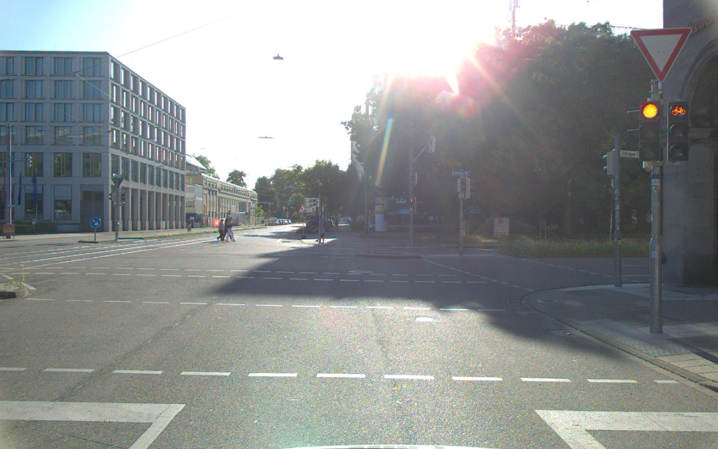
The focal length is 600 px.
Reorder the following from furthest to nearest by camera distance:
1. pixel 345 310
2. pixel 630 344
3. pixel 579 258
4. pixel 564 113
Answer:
1. pixel 564 113
2. pixel 579 258
3. pixel 345 310
4. pixel 630 344

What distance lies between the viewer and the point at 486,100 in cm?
4482

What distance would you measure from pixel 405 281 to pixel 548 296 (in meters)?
4.30

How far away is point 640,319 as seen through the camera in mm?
9844

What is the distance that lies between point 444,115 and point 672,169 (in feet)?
109

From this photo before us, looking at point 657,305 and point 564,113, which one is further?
point 564,113

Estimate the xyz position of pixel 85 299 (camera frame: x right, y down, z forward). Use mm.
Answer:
(-5272, 1421, 11370)

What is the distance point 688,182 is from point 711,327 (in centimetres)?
598

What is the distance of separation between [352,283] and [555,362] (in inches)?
350

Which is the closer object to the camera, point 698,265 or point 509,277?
point 698,265

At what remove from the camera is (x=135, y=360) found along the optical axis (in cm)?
680

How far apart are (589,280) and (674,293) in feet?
14.1

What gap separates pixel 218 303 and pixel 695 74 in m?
11.2

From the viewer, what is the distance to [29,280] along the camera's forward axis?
14.7m

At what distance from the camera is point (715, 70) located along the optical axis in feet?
43.0

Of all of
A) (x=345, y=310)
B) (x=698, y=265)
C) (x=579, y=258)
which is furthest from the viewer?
(x=579, y=258)

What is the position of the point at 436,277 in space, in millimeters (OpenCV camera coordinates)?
(2052, 1545, 17301)

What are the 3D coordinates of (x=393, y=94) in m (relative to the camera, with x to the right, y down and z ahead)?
(2.38, -9.90, 49.82)

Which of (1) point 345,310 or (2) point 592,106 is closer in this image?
(1) point 345,310

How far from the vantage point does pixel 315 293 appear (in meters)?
13.4

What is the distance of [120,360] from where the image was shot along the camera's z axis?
22.1 ft

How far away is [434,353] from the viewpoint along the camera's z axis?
750 cm

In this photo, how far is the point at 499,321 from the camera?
32.7 feet
